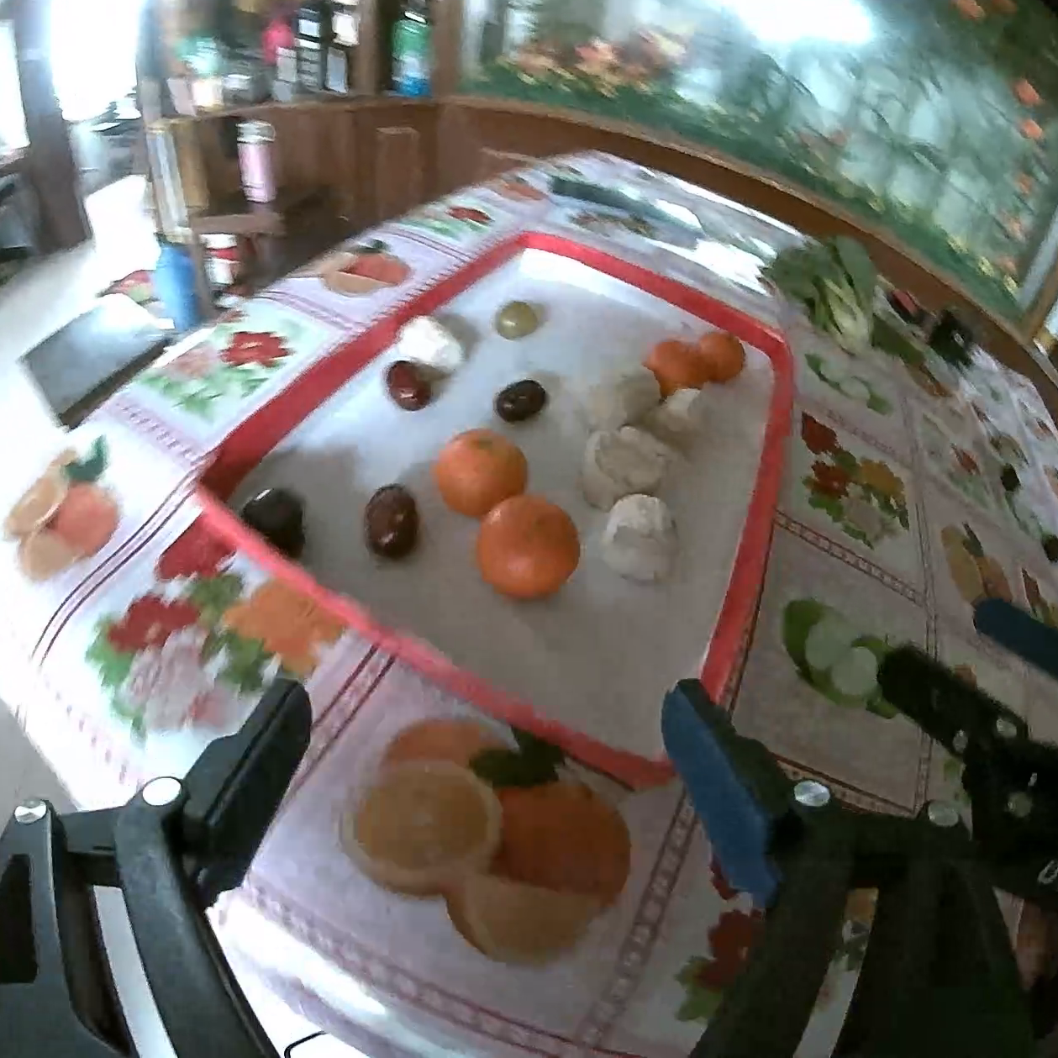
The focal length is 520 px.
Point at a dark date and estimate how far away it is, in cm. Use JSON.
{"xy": [392, 509], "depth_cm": 18.8}
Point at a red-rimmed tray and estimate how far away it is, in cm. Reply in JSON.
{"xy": [560, 665], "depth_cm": 17.7}
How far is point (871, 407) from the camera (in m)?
0.300
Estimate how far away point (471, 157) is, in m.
1.145
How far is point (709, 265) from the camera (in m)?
0.395
